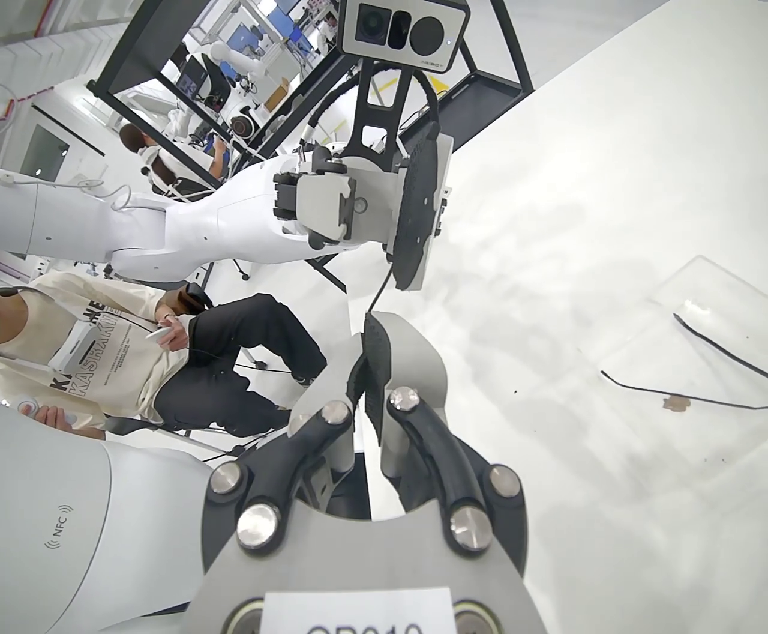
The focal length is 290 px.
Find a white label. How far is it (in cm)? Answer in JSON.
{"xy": [425, 610], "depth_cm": 4.8}
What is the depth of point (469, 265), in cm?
31.5
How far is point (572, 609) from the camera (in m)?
0.155
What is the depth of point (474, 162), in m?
0.383
